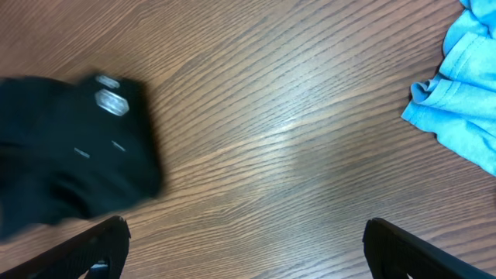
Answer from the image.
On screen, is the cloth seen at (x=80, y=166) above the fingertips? yes
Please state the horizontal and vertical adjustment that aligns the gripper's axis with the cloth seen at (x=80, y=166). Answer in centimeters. left: 22.6 / down: 10.4
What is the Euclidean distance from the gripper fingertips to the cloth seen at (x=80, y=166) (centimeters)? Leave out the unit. 33.1
